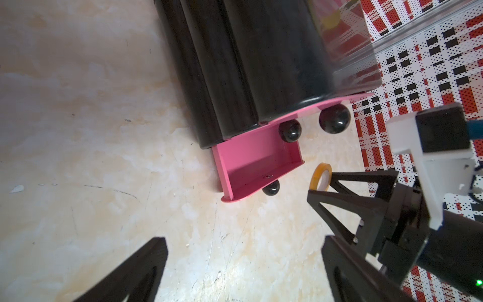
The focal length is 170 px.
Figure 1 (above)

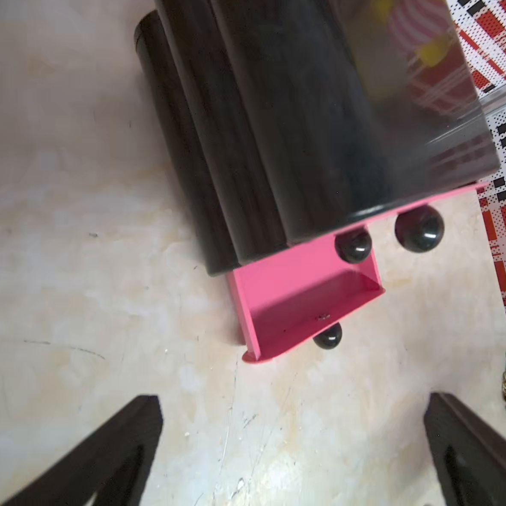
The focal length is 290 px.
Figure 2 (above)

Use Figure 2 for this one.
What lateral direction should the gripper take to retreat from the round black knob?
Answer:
Left
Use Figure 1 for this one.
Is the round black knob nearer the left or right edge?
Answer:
Right
